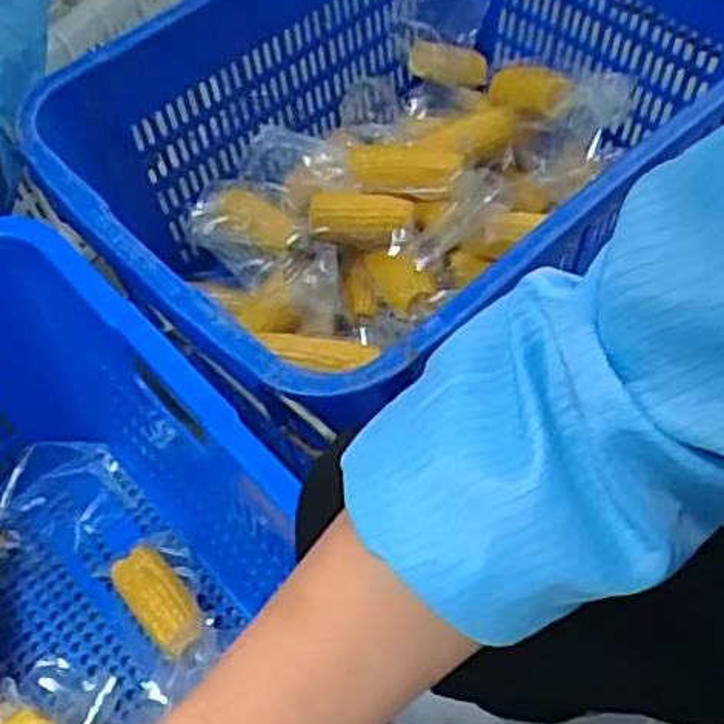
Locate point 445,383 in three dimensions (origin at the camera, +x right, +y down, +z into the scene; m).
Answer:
(0.033, 0.009, 0.348)

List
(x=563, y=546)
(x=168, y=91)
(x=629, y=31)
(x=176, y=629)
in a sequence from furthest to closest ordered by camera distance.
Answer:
(x=629, y=31), (x=168, y=91), (x=176, y=629), (x=563, y=546)

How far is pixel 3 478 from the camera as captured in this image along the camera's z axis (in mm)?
845

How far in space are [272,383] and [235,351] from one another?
0.120 ft

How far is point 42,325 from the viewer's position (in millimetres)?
745

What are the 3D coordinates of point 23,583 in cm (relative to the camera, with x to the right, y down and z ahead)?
(-32.2, 21.1, 83.6)

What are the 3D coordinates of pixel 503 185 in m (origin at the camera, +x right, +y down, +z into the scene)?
(0.155, -0.193, 0.981)

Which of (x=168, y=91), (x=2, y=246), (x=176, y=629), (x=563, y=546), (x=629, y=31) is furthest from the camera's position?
(x=629, y=31)

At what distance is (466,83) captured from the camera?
1.11 metres

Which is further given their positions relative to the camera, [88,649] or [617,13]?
[617,13]

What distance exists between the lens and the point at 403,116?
1092 millimetres

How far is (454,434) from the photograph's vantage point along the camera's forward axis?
0.33m

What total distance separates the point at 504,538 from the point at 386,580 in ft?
0.15

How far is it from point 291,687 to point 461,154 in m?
0.75

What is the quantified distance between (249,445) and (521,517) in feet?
0.99

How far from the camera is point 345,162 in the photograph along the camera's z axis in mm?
975

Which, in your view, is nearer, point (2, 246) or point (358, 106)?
point (2, 246)

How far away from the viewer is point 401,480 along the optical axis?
33.1 centimetres

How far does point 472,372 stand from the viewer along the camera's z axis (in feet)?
1.14

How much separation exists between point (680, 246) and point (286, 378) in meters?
0.36

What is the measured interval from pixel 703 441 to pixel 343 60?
2.728 feet

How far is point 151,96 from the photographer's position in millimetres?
852

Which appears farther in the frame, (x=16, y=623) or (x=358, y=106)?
(x=358, y=106)
